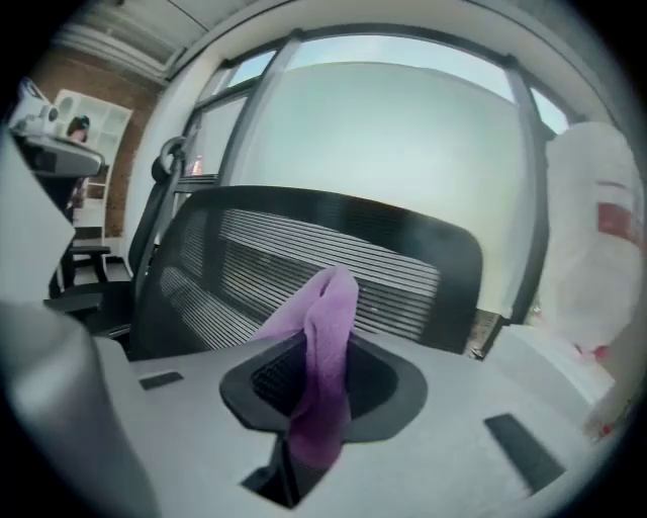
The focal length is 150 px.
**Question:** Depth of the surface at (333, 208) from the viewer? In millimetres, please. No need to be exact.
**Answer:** 165

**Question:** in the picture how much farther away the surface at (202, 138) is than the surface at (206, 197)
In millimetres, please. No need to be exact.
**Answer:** 739

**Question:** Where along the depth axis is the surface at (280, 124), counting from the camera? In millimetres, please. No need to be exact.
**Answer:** 733

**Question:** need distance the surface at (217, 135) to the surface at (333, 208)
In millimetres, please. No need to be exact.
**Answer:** 1494

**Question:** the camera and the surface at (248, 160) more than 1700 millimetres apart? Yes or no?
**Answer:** No.

